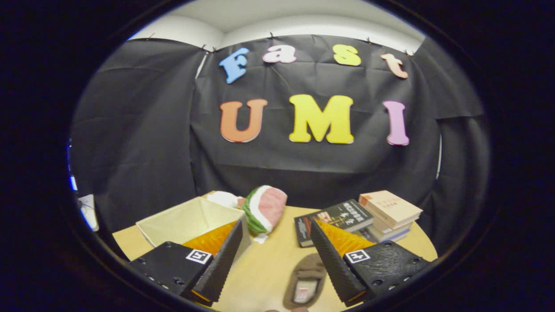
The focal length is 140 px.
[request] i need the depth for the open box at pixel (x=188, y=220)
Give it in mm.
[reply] about 336 mm
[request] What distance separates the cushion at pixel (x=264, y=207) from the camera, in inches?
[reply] about 18 in
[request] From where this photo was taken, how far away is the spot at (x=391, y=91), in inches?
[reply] about 23 in
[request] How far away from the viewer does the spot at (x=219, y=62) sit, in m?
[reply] about 0.90 m
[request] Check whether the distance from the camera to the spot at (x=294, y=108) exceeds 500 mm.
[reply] yes
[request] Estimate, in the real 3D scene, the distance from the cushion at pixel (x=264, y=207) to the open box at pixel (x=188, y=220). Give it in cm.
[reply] about 27 cm
